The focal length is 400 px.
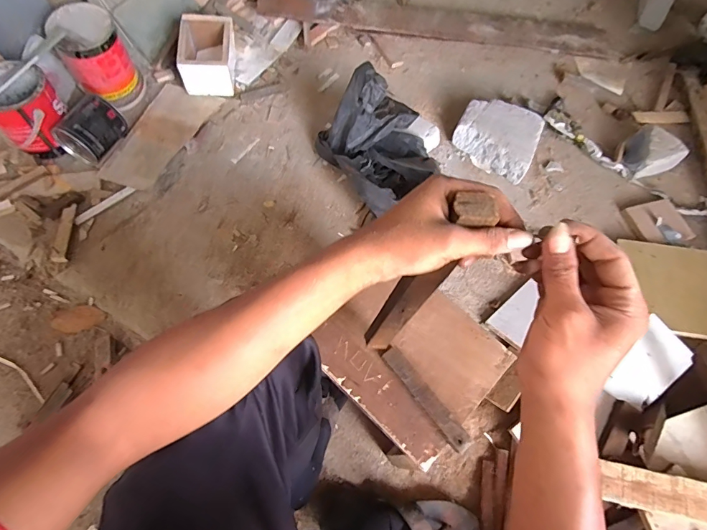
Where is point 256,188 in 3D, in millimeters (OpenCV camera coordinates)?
(-236, -184, 968)

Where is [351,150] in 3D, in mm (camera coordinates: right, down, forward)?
(-7, -272, 967)

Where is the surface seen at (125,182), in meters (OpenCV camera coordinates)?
(-0.539, -0.193, 0.931)

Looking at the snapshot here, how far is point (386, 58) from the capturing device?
1193 millimetres

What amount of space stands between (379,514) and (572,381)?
0.525 metres

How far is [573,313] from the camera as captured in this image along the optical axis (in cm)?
27.7

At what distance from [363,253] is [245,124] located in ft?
2.891

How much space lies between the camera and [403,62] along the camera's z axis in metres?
1.199

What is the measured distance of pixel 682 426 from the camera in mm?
737

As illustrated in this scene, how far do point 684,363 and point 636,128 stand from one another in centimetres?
66.6

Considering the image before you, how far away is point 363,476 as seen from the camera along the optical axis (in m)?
0.731

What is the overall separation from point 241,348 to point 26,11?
1.267 m

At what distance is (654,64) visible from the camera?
4.109 feet

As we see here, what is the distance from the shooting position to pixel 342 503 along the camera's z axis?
0.693 metres

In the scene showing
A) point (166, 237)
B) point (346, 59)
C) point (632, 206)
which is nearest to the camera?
point (166, 237)

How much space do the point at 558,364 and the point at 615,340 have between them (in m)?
0.040

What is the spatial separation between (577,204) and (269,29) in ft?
3.270

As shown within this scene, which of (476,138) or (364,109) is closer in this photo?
(364,109)

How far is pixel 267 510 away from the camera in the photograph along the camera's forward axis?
378mm

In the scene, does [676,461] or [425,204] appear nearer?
[425,204]

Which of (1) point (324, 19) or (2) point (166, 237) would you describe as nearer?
(2) point (166, 237)

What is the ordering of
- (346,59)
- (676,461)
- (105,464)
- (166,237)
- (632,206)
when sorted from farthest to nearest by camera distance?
(346,59)
(632,206)
(166,237)
(676,461)
(105,464)

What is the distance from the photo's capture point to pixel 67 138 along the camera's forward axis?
0.924m
